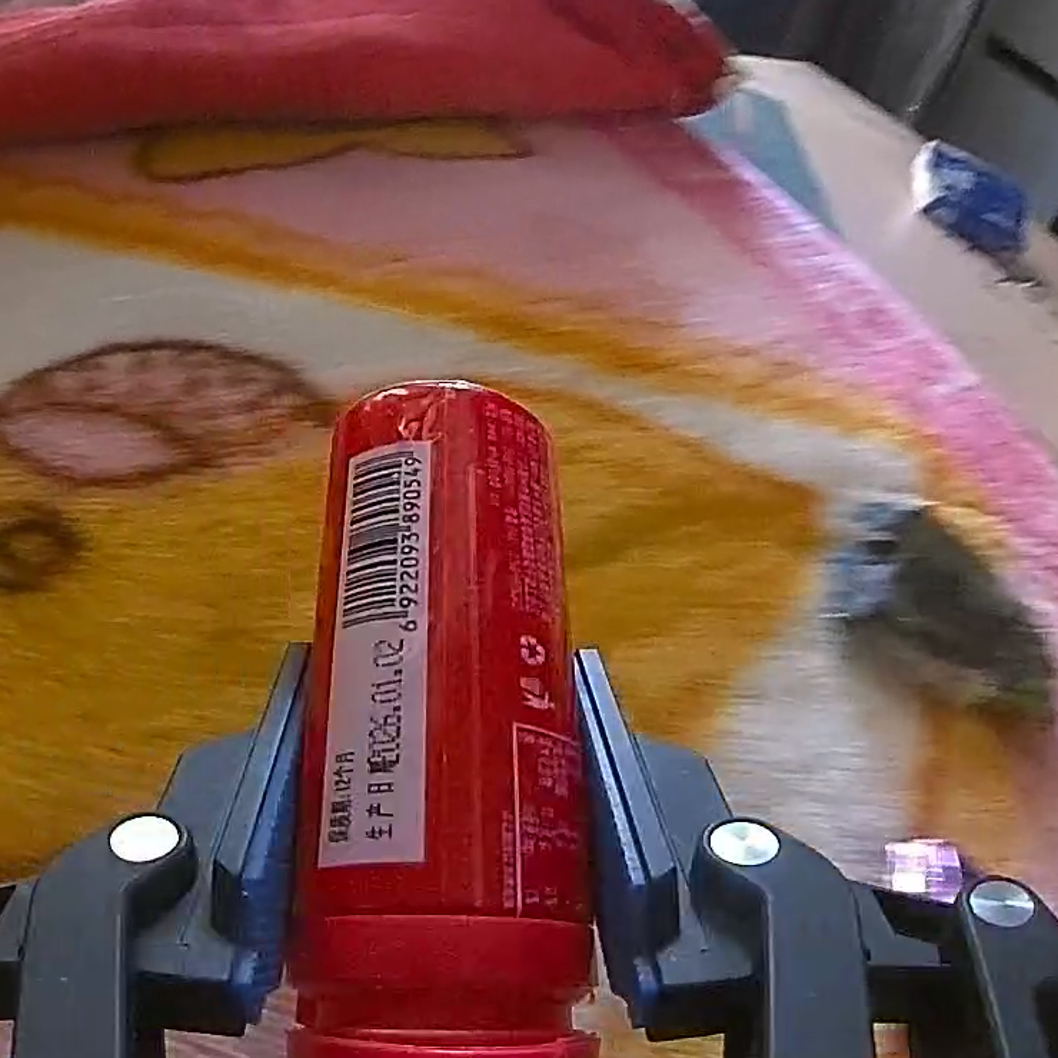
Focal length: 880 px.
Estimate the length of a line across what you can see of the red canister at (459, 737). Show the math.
True size ~ 3.3 cm
Edge pixels: (302, 737), (579, 737)
Size in the image = 579 - 302 = 277 px
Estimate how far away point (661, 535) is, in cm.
21.0
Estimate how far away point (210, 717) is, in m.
0.149
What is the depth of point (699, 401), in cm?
25.4
